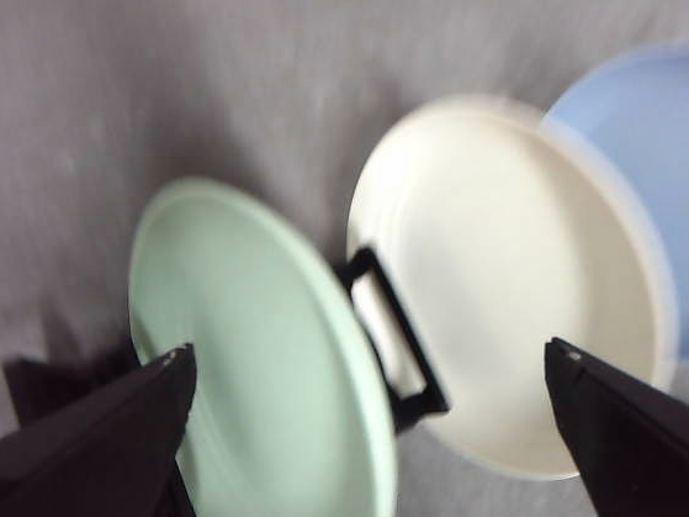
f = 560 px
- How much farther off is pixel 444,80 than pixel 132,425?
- approx. 0.361 meters
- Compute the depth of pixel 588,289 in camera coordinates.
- approx. 0.260 meters
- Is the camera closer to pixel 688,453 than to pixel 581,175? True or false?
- true
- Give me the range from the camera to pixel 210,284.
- approx. 0.270 meters
